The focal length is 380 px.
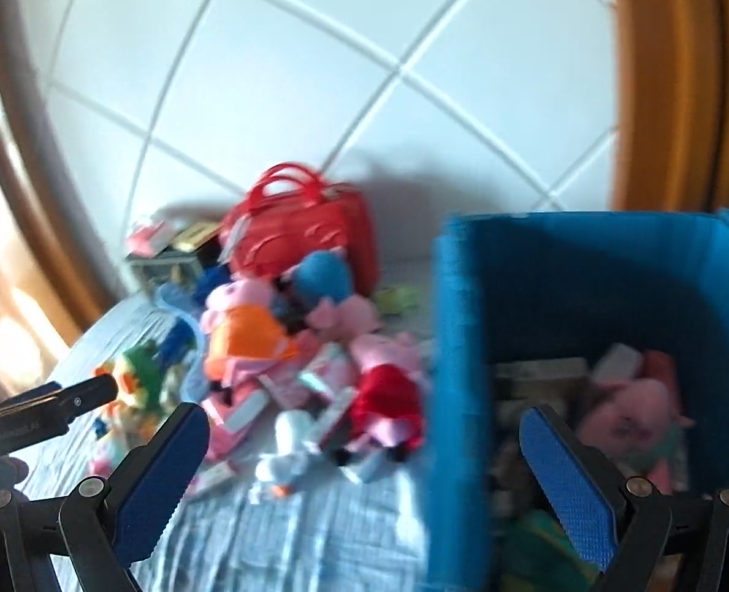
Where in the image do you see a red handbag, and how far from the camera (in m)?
(305, 233), 0.591 m

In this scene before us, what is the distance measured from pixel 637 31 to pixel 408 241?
58.3 cm

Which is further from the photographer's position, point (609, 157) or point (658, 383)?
point (609, 157)

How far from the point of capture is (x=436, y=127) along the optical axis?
56.8cm

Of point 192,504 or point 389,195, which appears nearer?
point 192,504

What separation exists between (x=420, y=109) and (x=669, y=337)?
0.515 metres

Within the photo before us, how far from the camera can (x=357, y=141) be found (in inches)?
23.39

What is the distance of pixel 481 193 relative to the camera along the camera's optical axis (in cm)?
63.9

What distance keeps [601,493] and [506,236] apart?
348mm

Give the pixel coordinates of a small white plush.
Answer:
[290,441]

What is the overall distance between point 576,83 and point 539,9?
0.142m

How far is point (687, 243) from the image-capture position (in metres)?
0.324

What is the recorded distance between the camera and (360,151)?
60.6 centimetres

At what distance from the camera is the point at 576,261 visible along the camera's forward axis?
0.379 meters

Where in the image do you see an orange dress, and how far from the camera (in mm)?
(244, 331), 505 mm

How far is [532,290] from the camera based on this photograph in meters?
0.415

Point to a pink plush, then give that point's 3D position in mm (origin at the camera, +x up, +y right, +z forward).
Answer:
(630, 410), at (-122, 279, 308)

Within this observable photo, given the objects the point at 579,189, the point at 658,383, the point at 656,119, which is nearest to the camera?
the point at 658,383

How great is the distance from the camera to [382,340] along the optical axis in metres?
0.552

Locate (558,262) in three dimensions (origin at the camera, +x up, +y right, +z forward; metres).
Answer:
(0.037, 0.220, 0.384)

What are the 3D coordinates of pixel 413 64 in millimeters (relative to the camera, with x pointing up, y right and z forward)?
(359, 76, 499)
